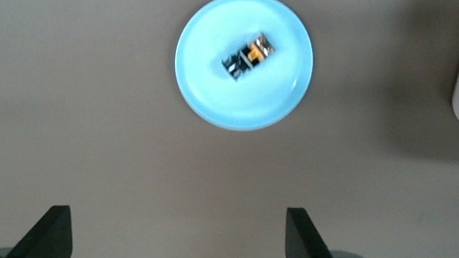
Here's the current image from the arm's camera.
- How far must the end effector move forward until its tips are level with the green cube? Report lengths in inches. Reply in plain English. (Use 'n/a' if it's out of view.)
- n/a
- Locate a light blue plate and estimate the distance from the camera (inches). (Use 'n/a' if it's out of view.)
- 217,100, 21 inches
